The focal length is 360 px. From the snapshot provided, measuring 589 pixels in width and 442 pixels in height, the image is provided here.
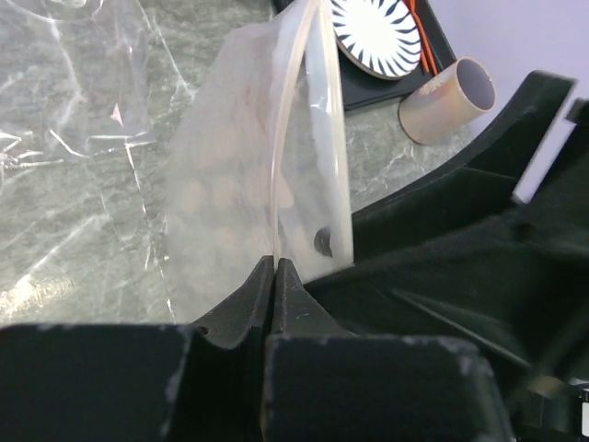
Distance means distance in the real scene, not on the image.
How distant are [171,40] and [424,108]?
1.203 ft

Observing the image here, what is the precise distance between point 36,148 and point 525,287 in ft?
1.315

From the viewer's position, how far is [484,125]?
69.5 cm

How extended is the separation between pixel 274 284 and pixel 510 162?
10.9 cm

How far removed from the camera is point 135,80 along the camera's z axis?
0.400m

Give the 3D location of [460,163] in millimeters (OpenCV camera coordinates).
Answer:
(72, -26, 154)

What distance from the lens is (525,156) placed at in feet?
0.471

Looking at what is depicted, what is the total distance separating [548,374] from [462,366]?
0.109 meters

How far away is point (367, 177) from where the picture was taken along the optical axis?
1.722ft

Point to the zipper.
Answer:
[340,138]

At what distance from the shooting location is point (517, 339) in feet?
0.378

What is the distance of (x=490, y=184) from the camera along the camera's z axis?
5.93 inches

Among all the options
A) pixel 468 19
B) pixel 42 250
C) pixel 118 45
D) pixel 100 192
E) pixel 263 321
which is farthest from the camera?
pixel 468 19

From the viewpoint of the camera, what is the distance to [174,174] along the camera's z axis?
0.395 metres

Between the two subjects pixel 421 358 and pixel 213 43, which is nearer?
pixel 421 358

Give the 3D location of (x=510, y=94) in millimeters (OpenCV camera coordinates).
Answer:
(393, -234, 646)

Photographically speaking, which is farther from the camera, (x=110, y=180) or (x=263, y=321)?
(x=110, y=180)

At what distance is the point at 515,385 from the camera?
0.374 ft
